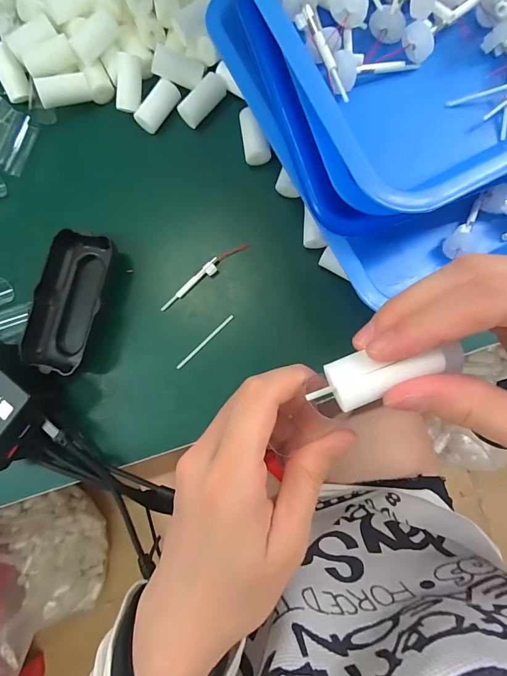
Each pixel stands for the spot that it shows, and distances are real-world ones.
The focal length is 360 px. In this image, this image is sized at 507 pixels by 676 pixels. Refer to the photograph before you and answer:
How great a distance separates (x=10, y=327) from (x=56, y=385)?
0.088 metres

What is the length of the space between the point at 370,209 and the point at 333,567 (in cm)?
27.2

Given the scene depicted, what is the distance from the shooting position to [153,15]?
29.5cm

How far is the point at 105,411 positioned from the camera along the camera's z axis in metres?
0.301

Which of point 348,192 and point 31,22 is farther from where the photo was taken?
point 31,22

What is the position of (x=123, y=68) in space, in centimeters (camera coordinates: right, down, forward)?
(-10.5, -21.8, 29.5)

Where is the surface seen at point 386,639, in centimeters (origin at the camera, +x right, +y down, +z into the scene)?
(8.0, 18.2, 22.0)

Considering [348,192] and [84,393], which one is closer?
[348,192]

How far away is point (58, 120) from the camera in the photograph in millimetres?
327

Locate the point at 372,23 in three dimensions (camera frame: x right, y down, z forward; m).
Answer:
(0.073, -0.191, 0.222)

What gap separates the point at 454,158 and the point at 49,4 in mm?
340

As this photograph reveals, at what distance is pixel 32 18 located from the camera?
0.989ft

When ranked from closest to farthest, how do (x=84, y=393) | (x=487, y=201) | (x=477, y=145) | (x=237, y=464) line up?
(x=237, y=464), (x=477, y=145), (x=487, y=201), (x=84, y=393)

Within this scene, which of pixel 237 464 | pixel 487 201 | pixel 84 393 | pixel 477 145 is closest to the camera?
pixel 237 464

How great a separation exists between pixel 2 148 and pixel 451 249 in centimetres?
38.4

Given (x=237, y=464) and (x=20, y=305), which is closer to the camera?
(x=237, y=464)

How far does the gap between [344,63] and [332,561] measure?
0.352m

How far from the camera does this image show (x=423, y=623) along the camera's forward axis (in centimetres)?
21.2

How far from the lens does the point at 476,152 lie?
226 millimetres

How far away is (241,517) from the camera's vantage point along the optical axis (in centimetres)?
14.0

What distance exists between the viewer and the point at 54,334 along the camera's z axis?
0.984 ft

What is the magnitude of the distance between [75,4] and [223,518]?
1.336 ft

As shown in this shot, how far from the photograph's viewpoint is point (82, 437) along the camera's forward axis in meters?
0.291
